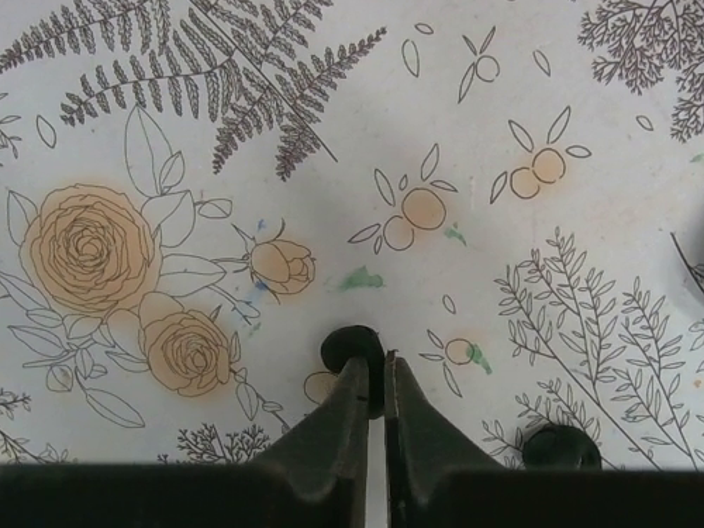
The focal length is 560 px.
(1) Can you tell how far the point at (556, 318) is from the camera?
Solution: ~158 millimeters
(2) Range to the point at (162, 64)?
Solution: ~159 millimeters
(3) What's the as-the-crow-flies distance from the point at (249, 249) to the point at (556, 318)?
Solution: ~92 millimeters
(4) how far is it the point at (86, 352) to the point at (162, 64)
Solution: ~88 millimeters
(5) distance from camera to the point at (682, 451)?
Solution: ~159 millimeters
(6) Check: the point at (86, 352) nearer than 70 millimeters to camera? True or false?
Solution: false
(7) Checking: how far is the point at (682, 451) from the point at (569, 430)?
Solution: ~38 millimeters
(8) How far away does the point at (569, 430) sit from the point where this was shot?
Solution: ~156 millimeters
